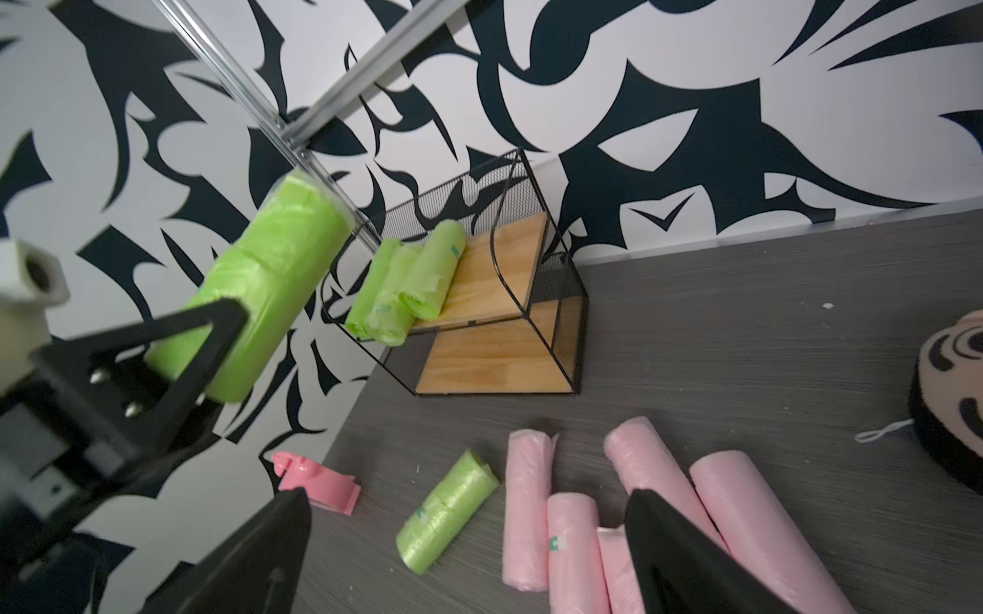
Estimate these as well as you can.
Can you estimate how long the lime-green roll at pixel column 428, row 282 is? Answer in centimetres. Return JSON. Answer: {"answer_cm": 13.5}
distance camera the outermost green roll at pixel column 363, row 305
Answer in centimetres. Return JSON. Answer: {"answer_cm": 46.6}
Please report the distance between the lens and the labelled pink roll at pixel column 578, row 591. Answer in centimetres. Return JSON. Answer: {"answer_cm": 28.9}
Give your best guess for how wide the lime-green roll at pixel column 428, row 282 is. Answer in centimetres. Return JSON. Answer: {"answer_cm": 4.9}
